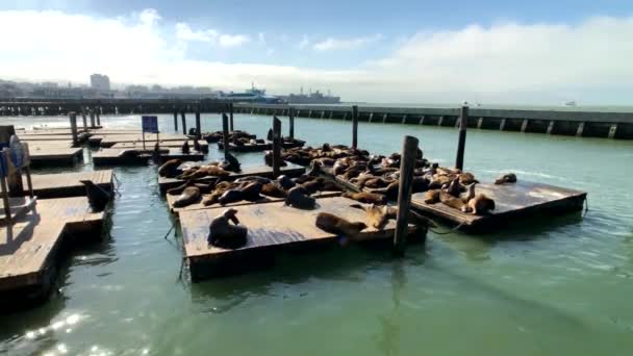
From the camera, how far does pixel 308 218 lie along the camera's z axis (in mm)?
6641

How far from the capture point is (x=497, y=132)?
2942 cm

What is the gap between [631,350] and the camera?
4047 millimetres

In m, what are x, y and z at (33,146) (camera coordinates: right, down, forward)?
(-11.77, -1.32, 16.64)

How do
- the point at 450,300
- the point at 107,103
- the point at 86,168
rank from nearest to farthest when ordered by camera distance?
the point at 450,300 → the point at 86,168 → the point at 107,103

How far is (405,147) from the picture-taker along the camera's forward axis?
5.65m

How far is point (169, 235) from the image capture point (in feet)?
23.0

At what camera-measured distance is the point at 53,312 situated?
446 cm

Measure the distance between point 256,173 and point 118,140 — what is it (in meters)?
12.0

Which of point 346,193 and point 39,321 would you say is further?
point 346,193

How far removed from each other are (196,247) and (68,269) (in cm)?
191

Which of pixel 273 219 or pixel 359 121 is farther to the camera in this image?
pixel 359 121

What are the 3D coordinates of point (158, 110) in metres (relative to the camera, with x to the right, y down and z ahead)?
(-28.12, -11.97, 71.25)

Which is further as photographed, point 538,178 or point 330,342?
point 538,178

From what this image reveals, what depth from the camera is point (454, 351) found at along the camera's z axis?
13.2ft

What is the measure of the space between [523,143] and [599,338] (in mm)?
21562

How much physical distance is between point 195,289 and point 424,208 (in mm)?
4862

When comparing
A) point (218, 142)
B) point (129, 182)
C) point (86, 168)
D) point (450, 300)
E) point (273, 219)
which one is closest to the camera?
point (450, 300)

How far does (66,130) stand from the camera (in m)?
25.0

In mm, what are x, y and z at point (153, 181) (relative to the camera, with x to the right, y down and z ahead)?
(-4707, 105, 11547)

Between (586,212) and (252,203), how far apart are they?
283 inches

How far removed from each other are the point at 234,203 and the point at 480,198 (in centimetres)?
455

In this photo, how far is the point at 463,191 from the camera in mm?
8867
